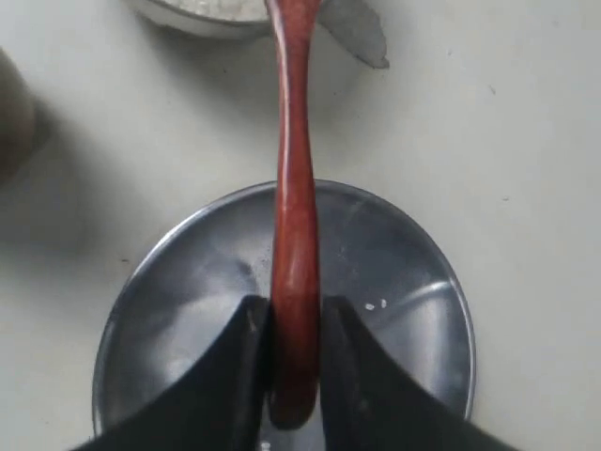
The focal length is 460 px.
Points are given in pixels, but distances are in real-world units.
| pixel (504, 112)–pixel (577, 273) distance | 5 inches. |
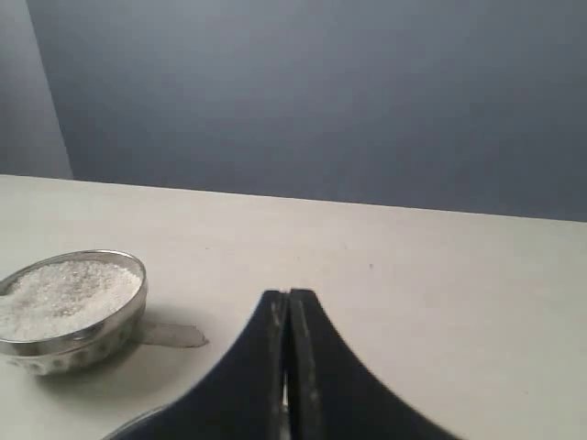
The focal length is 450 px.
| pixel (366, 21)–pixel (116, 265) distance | 23 inches. |
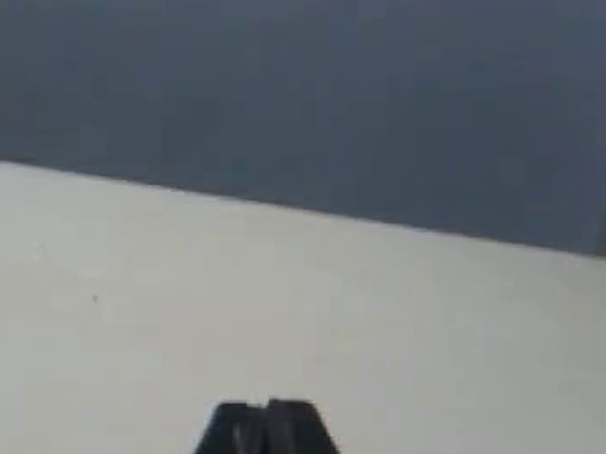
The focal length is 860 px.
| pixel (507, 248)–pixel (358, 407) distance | 11 inches. |
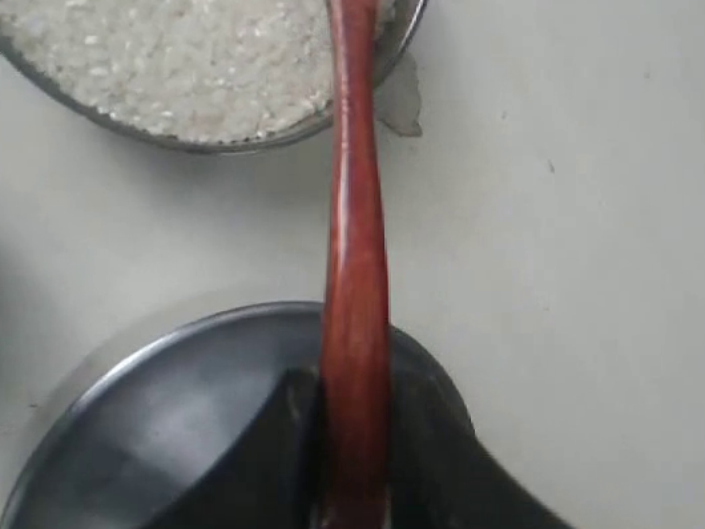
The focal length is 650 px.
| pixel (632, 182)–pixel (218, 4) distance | 9 inches. |
